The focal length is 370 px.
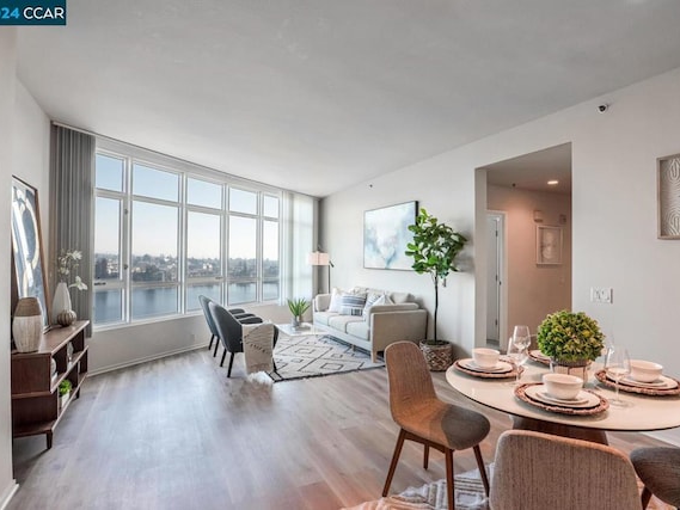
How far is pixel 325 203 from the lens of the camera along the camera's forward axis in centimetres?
819

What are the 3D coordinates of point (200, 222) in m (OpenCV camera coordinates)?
(-2.27, -0.53, 6.11)

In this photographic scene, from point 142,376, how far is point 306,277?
13.5 ft

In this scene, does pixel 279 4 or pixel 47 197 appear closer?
pixel 279 4

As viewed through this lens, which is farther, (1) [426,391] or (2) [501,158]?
(2) [501,158]

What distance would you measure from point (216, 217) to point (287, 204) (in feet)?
5.60

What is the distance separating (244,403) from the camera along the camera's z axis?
357cm

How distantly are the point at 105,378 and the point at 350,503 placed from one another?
362cm

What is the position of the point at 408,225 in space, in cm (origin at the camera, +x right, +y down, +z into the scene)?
(102, -45, 556)

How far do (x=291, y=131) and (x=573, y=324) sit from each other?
11.5 feet

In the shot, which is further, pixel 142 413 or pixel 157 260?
pixel 157 260

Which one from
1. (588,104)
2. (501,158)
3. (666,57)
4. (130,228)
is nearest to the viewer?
(666,57)

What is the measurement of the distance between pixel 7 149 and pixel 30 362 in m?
1.45

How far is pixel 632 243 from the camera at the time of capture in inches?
116

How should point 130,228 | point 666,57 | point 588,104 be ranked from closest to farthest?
point 666,57 → point 588,104 → point 130,228

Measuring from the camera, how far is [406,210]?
18.3 ft

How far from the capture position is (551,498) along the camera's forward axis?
3.34 feet

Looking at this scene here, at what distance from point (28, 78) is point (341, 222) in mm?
5161

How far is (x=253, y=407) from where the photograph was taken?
11.3 feet

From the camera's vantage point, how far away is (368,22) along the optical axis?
7.55 ft

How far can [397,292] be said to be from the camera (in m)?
5.80

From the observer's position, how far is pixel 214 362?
504 centimetres

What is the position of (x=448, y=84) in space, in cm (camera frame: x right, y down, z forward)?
(90, -140, 304)
